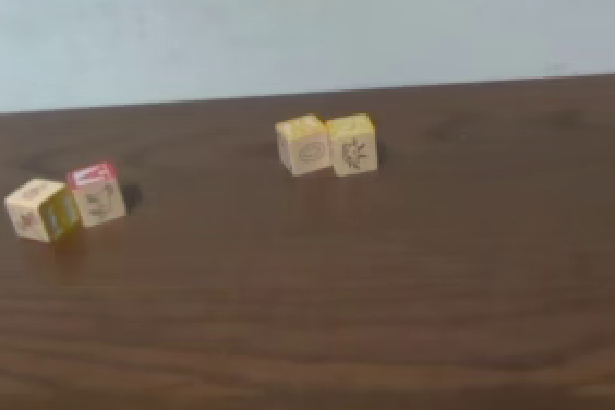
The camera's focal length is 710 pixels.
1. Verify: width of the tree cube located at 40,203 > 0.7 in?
Yes
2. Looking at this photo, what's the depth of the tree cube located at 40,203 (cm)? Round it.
44 cm
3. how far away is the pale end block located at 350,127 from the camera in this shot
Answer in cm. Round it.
48 cm
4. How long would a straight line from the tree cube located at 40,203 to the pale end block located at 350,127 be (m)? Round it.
0.21 m
